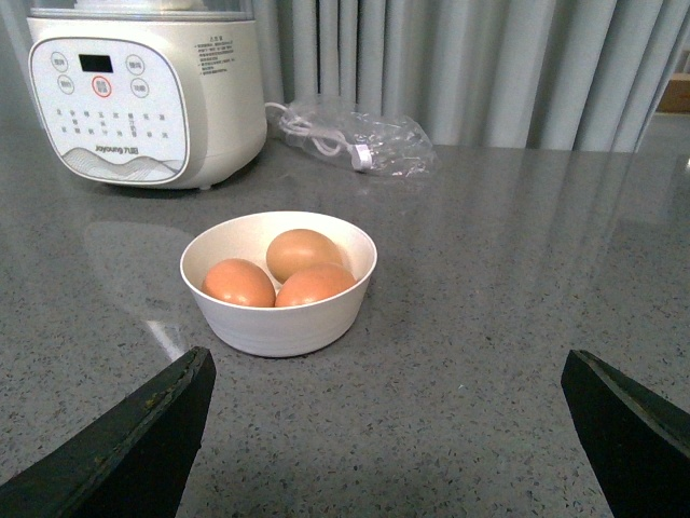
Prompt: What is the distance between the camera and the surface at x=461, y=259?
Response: 35.8 cm

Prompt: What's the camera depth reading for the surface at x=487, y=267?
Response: 34.8 cm

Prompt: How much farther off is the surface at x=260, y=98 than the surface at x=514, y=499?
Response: 33.0 cm

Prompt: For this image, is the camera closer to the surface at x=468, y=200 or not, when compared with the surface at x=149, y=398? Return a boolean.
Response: false

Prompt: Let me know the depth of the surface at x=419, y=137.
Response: 53.6 cm

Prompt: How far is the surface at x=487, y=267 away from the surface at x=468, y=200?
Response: 14.6 cm

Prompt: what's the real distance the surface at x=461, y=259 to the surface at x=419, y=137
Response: 23.6 cm

